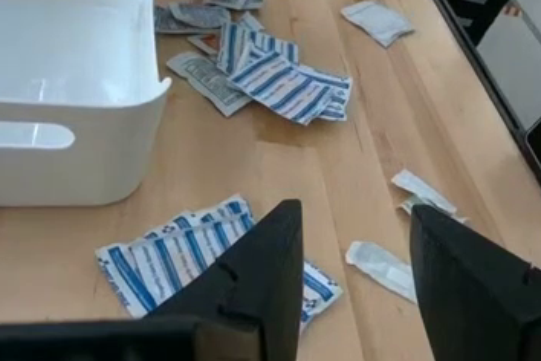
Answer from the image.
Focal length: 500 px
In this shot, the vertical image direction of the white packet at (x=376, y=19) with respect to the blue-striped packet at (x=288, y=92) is up.
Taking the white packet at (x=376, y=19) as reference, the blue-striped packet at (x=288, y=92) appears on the left side in the photo.
